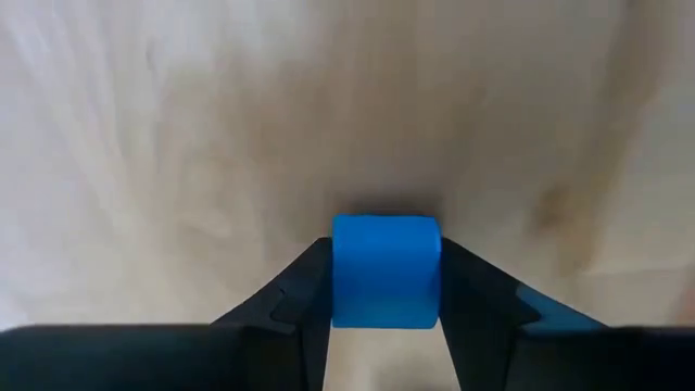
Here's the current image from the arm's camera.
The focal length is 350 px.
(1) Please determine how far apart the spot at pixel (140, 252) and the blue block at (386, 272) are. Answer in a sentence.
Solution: It comes to 7.9 centimeters.
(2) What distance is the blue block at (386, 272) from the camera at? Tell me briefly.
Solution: Roughly 9.3 centimeters from the viewpoint.
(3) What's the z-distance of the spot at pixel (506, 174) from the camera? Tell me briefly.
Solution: About 9.8 centimeters from the camera.
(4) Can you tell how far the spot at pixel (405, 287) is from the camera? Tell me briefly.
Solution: Close to 9.4 centimeters.
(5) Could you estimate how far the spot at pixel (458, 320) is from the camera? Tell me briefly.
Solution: Depth: 8.4 centimeters.
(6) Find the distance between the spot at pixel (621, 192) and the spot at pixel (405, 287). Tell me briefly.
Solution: About 6.9 centimeters apart.
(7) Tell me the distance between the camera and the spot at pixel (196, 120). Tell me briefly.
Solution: Roughly 9.0 centimeters from the viewpoint.
